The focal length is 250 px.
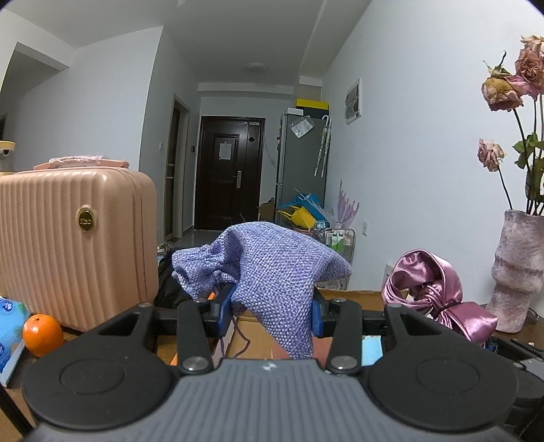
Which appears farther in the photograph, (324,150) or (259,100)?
(259,100)

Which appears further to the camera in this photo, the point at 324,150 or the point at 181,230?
the point at 181,230

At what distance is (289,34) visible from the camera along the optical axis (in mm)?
2244

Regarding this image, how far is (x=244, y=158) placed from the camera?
4415 mm

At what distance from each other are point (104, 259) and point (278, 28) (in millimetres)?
2897

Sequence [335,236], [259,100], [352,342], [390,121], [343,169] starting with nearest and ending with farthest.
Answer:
[352,342]
[390,121]
[335,236]
[343,169]
[259,100]

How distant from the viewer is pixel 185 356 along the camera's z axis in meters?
0.063

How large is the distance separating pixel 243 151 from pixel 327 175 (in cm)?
212.2

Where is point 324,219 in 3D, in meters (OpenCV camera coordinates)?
(0.471, -0.067, 2.207)

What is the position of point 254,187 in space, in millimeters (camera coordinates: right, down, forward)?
(-293, -701, 4520)

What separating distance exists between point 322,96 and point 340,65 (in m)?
0.797

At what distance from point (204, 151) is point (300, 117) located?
7.403 feet

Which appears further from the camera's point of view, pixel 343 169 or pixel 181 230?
pixel 181 230

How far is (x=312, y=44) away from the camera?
2.279 metres

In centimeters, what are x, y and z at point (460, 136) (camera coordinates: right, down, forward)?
(73.5, -35.1, 73.8)

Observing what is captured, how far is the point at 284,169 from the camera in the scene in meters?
2.764

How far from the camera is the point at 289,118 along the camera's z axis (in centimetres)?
267.8

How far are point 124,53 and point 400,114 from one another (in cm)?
277.9

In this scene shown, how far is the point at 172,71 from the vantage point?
8.464ft

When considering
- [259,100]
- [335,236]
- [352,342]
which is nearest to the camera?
[352,342]

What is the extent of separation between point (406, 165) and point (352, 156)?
881 mm

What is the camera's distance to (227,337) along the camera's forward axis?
12.84 inches

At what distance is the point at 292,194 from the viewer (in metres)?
2.802
